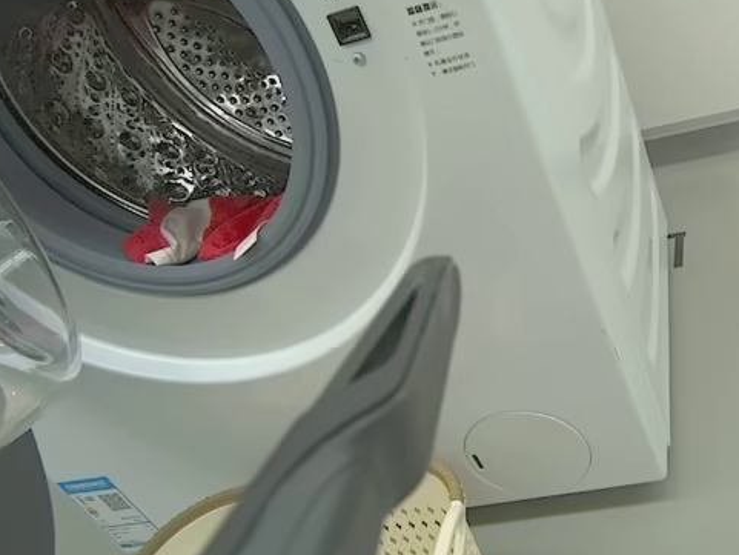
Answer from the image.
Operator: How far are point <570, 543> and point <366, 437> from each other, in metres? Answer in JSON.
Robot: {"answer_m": 0.636}
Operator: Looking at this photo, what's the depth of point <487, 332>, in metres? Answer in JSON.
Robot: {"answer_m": 0.580}
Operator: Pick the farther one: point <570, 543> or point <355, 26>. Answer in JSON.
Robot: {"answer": "point <570, 543>"}
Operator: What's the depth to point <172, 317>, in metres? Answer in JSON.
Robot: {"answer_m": 0.685}
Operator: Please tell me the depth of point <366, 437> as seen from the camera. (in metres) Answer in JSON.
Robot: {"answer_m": 0.085}
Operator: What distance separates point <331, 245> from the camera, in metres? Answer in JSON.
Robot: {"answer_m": 0.598}
